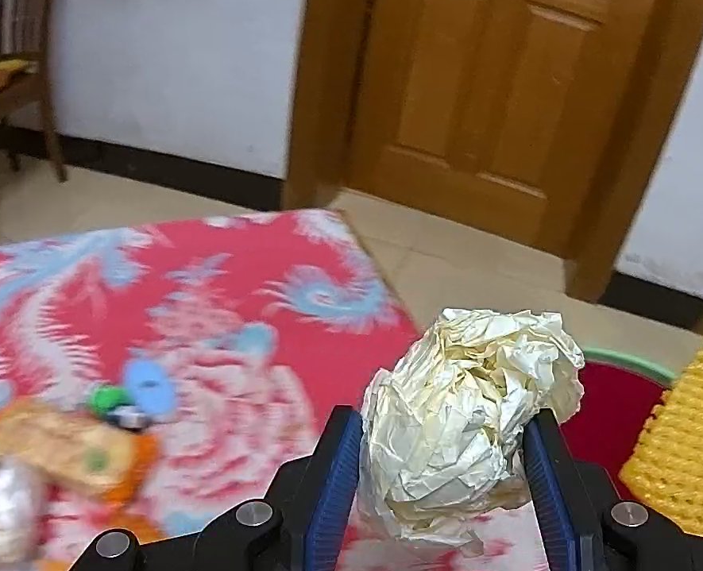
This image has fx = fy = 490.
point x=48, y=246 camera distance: 0.37 m
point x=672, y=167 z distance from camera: 1.03 m
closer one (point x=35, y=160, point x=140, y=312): point x=140, y=312
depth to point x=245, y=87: 1.32 m
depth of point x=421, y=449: 0.10 m
